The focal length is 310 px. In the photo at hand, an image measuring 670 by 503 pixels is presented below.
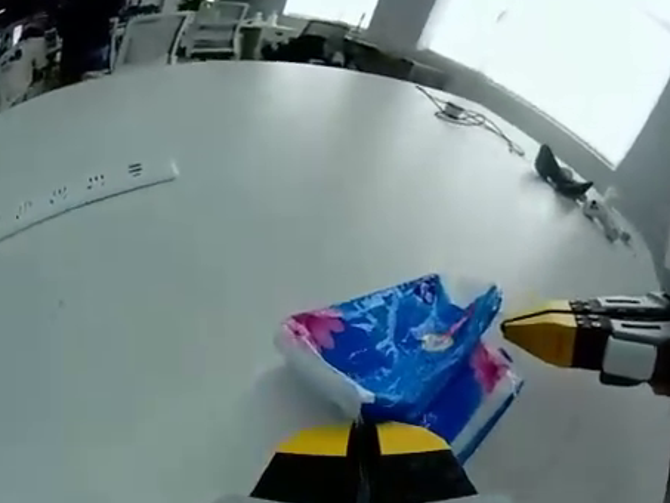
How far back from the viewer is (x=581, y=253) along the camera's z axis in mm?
410

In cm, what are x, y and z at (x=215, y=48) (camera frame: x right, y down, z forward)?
(-112.3, -192.1, 231.4)

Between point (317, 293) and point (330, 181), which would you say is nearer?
point (317, 293)

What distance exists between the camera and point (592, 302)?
0.149 meters

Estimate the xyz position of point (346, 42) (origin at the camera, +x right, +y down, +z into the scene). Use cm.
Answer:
(6.9, -175.5, 218.8)

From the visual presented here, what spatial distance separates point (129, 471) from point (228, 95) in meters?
0.524

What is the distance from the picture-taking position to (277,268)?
0.689ft

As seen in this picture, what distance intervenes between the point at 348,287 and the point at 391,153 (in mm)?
273

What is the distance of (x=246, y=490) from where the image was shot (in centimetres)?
10.5

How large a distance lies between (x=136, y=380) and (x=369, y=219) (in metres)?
0.224

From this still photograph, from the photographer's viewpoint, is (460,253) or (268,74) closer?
(460,253)

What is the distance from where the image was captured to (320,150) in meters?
0.367

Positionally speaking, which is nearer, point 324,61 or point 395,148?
point 395,148

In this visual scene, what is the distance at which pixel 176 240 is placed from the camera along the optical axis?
205 mm

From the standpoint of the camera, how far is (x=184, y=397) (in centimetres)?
13.1

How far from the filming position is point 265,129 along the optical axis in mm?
380

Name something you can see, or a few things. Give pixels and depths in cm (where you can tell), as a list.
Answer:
- blue floral plastic packet [405,354]: 14.2 cm
- white power strip [58,200]
- white table [147,309]: 16.0 cm

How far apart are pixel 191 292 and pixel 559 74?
89.23 inches
